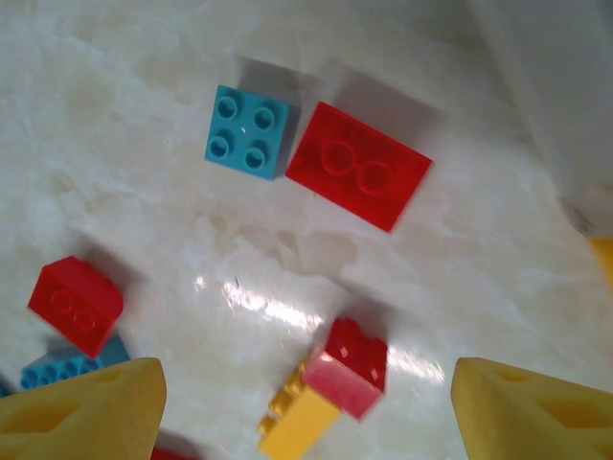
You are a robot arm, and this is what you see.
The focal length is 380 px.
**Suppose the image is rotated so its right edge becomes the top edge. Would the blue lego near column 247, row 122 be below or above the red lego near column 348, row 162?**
below

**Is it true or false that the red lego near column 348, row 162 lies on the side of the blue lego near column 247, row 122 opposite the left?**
true

